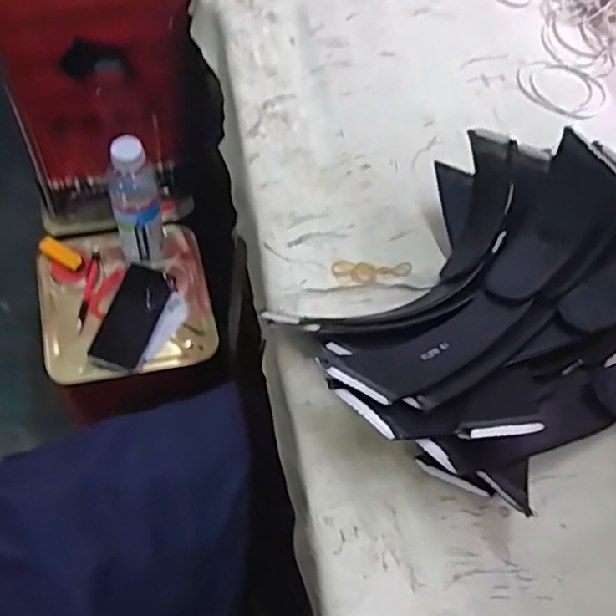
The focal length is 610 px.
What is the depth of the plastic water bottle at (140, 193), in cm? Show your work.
Endpoints: (124, 135), (146, 265)
Physical span ≈ 17.9 cm
Span in the image = √((146 - 124)² + (265 - 135)²) = 132 px
Depth = focal length × physical span / span in the image = 610 × 17.9 / 132 = 82.7 cm
